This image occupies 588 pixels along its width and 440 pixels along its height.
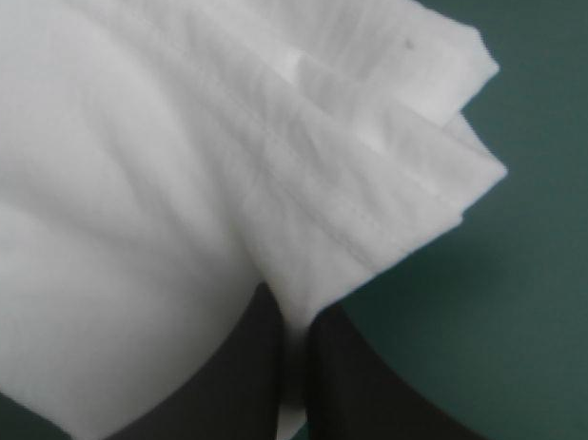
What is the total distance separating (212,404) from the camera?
70 millimetres

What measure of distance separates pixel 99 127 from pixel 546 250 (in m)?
0.147

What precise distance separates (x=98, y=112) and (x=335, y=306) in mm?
102

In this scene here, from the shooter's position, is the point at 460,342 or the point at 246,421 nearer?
the point at 246,421

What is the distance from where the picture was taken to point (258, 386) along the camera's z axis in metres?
0.078

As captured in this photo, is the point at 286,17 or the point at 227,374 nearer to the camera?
the point at 227,374

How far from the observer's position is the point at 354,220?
129 mm

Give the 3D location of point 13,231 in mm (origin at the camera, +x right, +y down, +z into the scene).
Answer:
(-92, 4, 155)

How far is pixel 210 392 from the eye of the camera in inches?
2.90

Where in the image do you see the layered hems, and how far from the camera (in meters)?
[175,159], 0.145 meters

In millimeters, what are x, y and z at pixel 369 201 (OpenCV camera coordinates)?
(21, -5, 130)

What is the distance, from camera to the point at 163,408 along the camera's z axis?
69 millimetres

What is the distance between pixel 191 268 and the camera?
0.145 meters

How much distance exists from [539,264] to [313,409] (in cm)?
9.3

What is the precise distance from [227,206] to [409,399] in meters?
0.082

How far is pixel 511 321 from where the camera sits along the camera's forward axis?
0.503 ft

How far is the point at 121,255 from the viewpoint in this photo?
149 millimetres

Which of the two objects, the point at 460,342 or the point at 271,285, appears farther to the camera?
the point at 460,342
